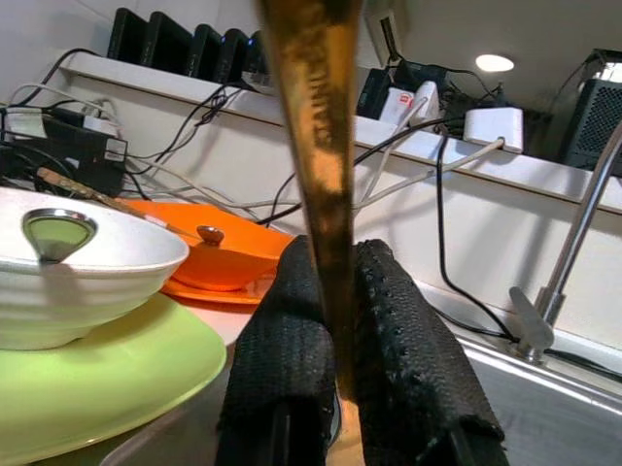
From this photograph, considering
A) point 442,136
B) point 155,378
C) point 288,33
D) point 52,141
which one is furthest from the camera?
point 52,141

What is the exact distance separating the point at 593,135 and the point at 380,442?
67.1 centimetres

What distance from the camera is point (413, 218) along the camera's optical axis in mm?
573

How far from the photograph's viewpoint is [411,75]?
0.60 m

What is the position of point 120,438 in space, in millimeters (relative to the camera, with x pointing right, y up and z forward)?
(-87, -96, 177)

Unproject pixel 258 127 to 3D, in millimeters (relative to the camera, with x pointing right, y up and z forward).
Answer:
(-85, 168, 646)

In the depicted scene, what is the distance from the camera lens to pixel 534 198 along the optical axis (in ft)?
1.70

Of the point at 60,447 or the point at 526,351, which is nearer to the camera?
the point at 60,447

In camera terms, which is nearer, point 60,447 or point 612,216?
point 60,447

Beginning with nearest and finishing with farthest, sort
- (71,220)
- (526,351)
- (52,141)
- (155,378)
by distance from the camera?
(71,220), (155,378), (526,351), (52,141)

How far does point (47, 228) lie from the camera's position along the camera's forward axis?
15.0cm

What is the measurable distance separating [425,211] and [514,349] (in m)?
0.21

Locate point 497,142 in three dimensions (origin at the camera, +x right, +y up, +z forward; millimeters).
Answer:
(230, 106, 474)

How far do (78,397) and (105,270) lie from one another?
60 millimetres

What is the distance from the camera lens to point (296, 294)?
0.07 meters

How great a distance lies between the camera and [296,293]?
0.07 m

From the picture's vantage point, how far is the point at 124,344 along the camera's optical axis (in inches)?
9.46

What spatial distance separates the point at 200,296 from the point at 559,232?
18.16 inches

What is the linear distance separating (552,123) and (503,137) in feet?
0.85

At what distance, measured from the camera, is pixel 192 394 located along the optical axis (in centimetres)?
20.3

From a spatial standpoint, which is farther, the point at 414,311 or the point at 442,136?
the point at 442,136

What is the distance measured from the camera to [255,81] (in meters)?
0.57

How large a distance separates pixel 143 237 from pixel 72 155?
0.42 m
